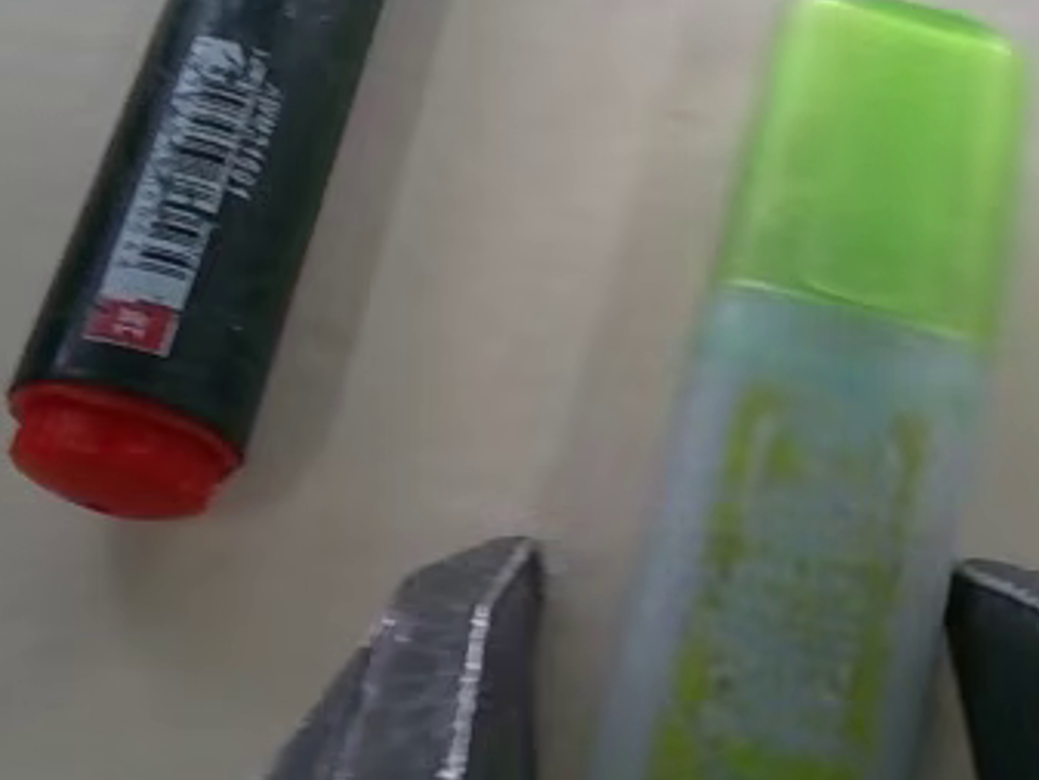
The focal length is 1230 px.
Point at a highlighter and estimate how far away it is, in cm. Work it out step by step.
Pixel: (806, 608)
Opposite edges: (646, 555), (939, 630)
Size in pixels = sqrt((939 - 646)^2 + (630 - 555)^2) = 302 px
True size: about 2.2 cm
Distance from the camera = focal length * true size / size in pixels = 1230 * 2.2 / 302 = 9.0 cm
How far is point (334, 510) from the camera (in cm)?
9.9
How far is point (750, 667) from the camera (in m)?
0.087
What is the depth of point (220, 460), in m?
0.096
